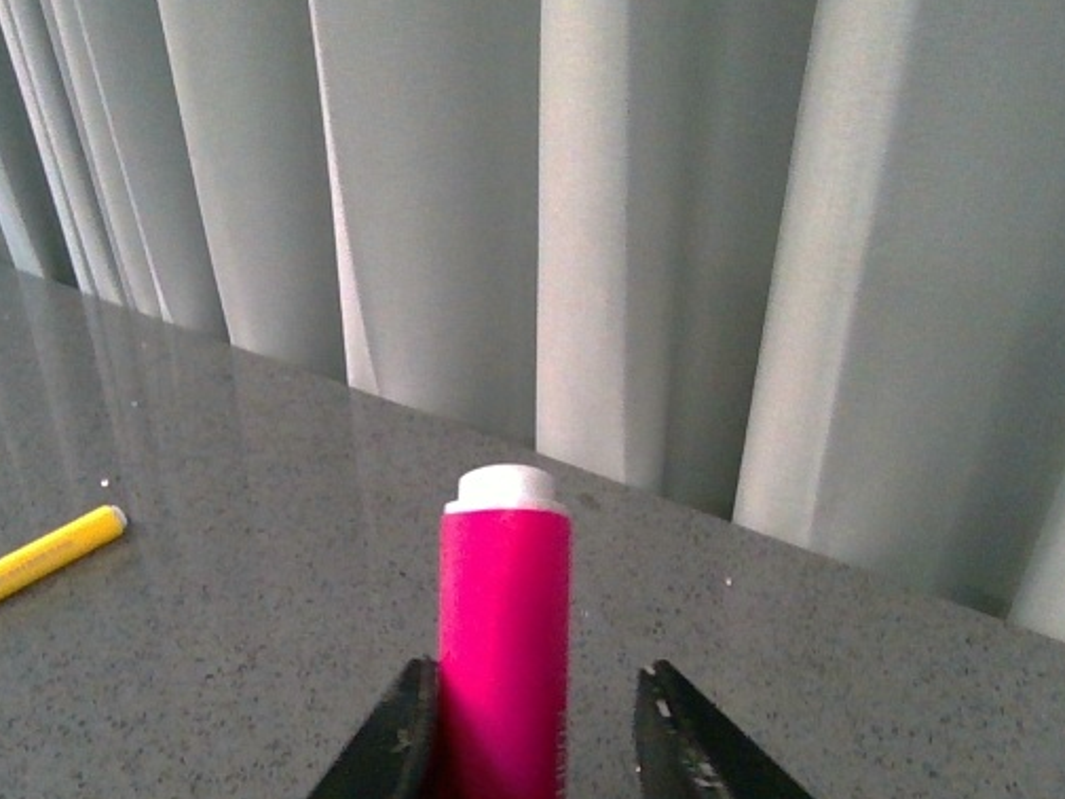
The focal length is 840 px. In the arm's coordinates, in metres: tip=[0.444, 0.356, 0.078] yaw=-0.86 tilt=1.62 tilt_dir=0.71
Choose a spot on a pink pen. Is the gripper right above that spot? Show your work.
Pink pen: pixel (503, 535)
Where the gripper would land: (517, 683)
Offset right in the picture ≈ -0.001 m
Offset up in the picture ≈ -0.001 m
Picture right, in the arm's axes = (cos(yaw), sin(yaw)) = (cos(-0.86), sin(-0.86)) = (0.652, -0.758)
Picture up, in the arm's axes = (-sin(yaw), cos(yaw)) = (0.758, 0.652)
Move = offset right × picture right + offset up × picture up = -0.001 × (0.652, -0.758) + (-0.001) × (0.758, 0.652) = (-0.001, 0.000) m
New position = tip + move = (0.444, 0.356) + (-0.001, 0.000) = (0.443, 0.356) m
Length of the move = √((-0.001)² + 0.000²) = 0.001 m
Lined up (within 0.02 m)? 0.001 < 0.02, so yes
